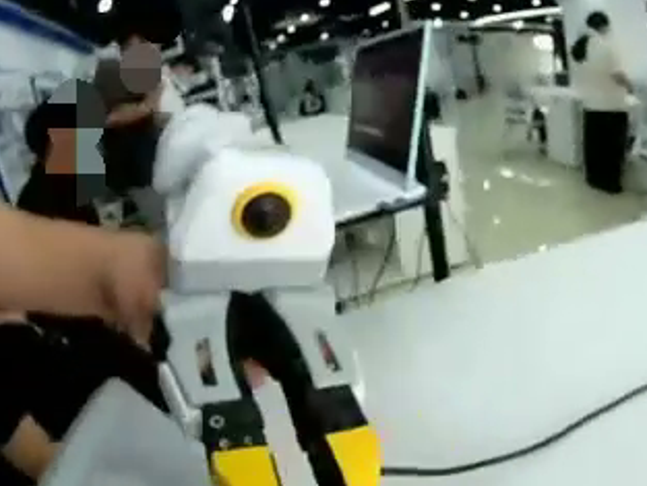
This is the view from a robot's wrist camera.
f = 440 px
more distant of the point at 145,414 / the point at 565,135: point at 565,135
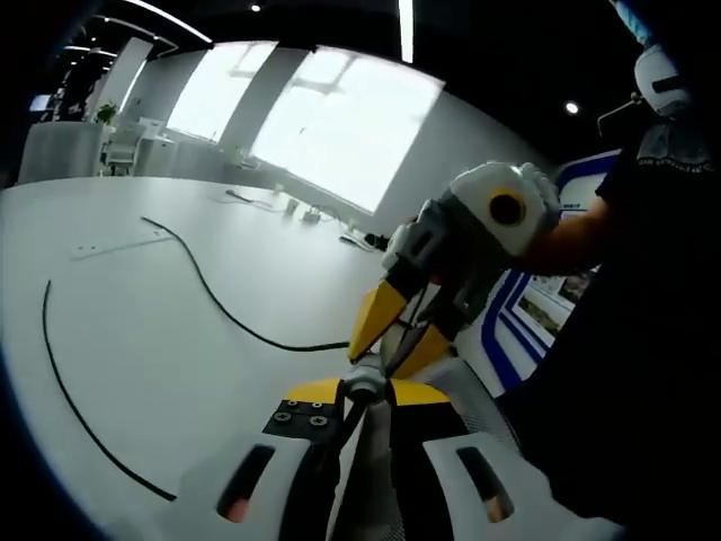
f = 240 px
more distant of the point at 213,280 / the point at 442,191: point at 442,191
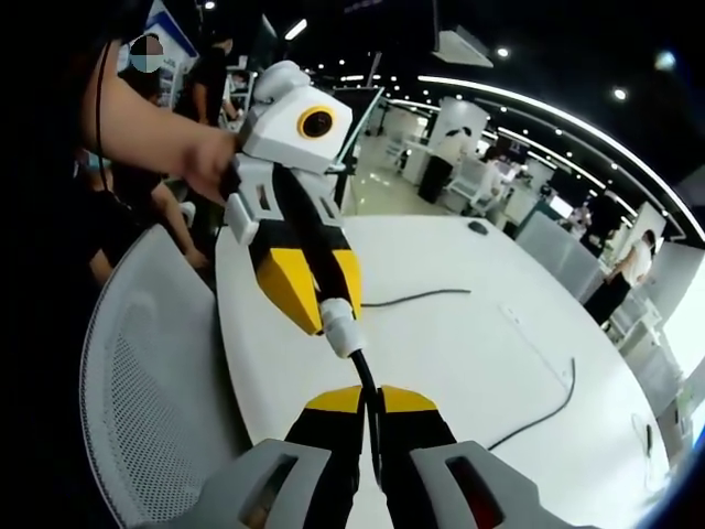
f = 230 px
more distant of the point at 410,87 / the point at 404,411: point at 410,87
